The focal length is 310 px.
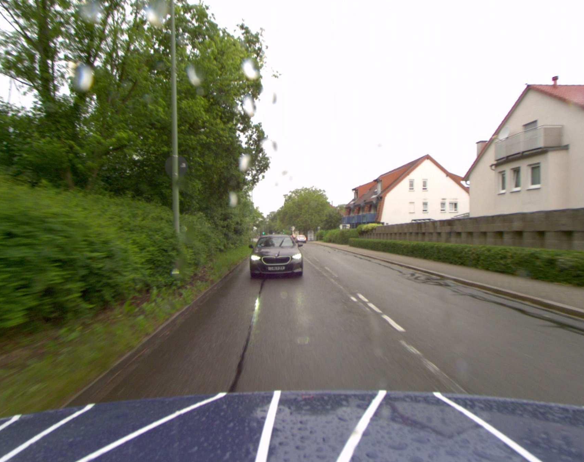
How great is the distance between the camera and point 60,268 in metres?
4.00

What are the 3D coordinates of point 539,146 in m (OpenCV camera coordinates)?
(14.07, -4.82, 18.50)

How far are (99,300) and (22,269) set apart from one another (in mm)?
1606

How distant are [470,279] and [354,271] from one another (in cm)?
413

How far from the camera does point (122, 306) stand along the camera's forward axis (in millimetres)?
5853

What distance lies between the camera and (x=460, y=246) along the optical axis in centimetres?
1530

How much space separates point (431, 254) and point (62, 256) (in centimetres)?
1549

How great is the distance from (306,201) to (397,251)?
5871 centimetres

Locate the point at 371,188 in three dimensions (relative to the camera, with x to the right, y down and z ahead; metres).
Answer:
(12.42, -6.60, 50.02)

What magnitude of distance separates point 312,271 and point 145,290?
24.5 feet

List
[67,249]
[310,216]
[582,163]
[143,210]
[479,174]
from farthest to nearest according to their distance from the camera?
[310,216] → [479,174] → [582,163] → [143,210] → [67,249]

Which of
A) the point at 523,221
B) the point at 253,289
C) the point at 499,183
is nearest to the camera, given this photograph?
the point at 253,289

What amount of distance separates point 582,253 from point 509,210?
11.5 metres

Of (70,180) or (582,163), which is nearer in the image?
(70,180)

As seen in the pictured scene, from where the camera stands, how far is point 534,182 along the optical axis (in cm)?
1774

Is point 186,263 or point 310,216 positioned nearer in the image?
point 186,263

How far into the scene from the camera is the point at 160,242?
775cm

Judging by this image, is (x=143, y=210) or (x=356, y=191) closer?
(x=143, y=210)

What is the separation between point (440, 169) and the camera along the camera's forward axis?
40.4 m

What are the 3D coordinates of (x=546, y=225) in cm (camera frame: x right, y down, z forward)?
(803, -17, 1024)

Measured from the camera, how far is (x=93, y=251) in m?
4.95

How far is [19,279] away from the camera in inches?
133

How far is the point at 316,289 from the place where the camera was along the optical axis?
8964mm
